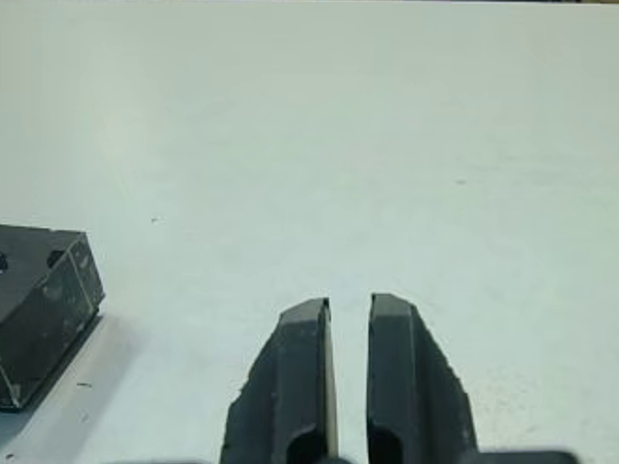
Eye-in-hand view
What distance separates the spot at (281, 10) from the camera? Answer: 23.9 inches.
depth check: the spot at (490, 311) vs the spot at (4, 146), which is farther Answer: The spot at (4, 146).
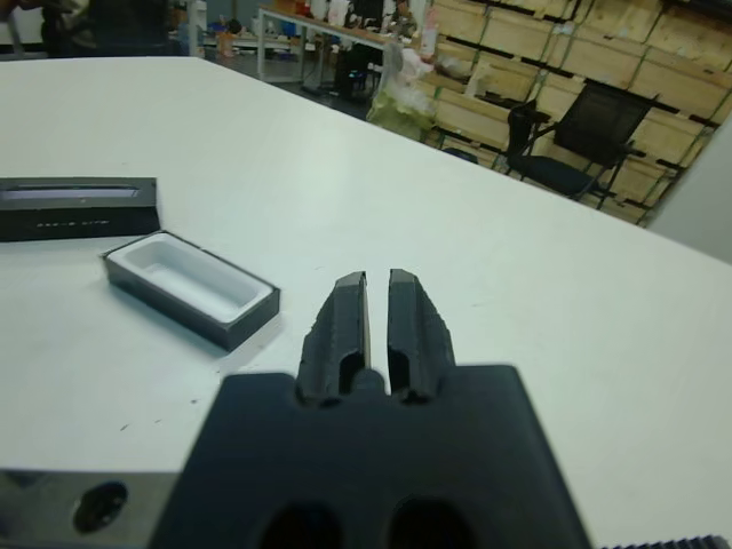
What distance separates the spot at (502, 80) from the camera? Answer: 99.2 inches.
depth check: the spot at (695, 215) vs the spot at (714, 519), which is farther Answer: The spot at (695, 215).
